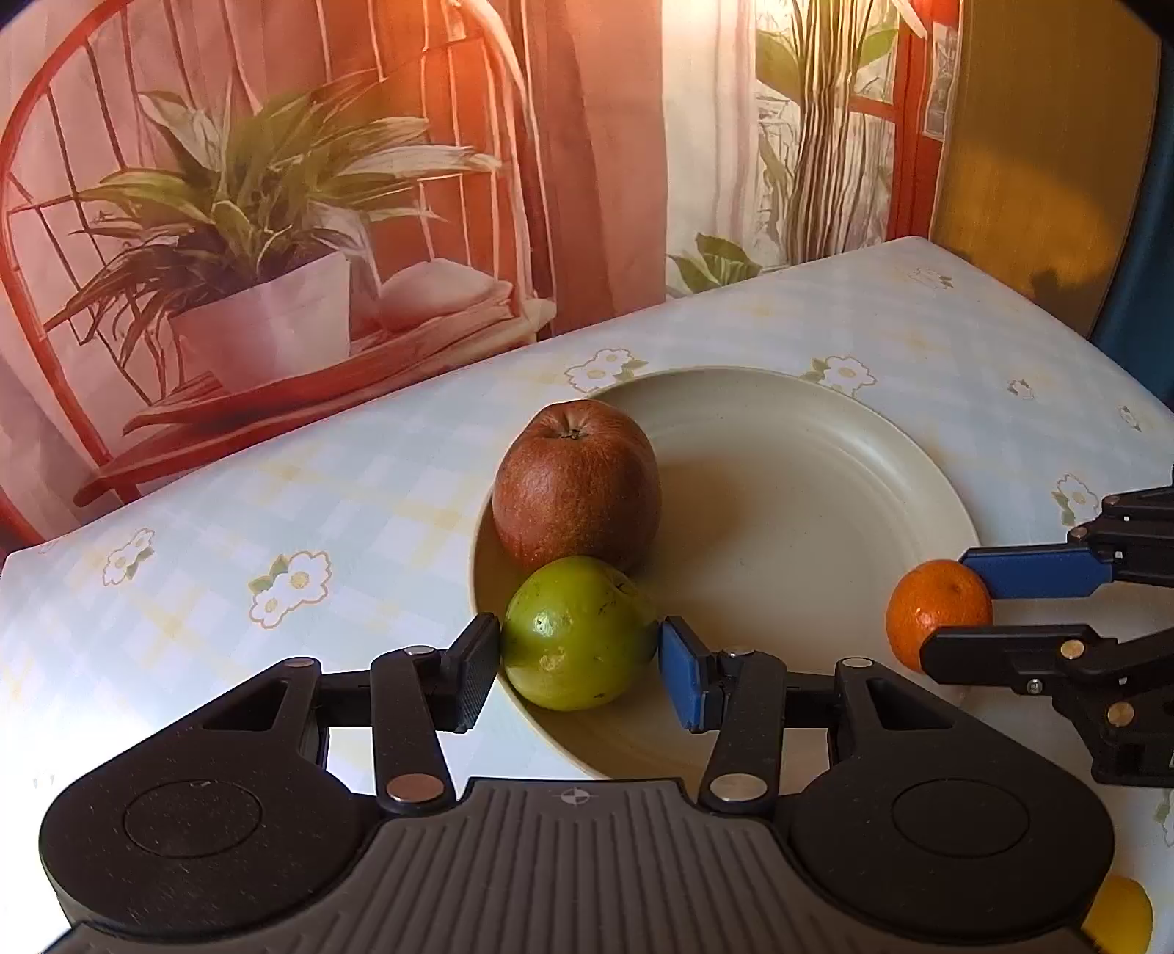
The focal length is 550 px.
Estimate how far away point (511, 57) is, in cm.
27.3
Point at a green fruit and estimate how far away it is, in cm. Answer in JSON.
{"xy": [579, 643], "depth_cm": 14.1}
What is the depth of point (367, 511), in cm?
25.1
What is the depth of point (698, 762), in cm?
15.7
